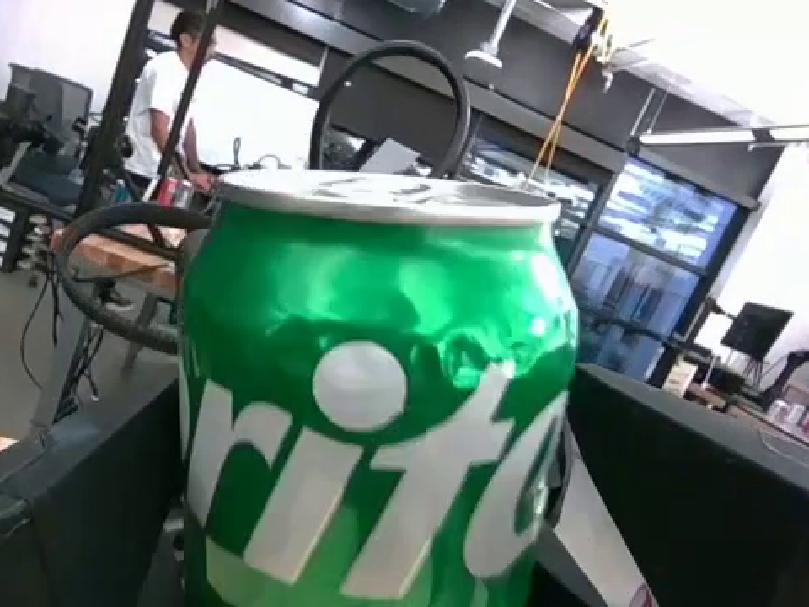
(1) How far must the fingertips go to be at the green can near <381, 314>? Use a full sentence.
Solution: From the fingertips, the distance to the green can near <381, 314> comes to 4.7 cm.
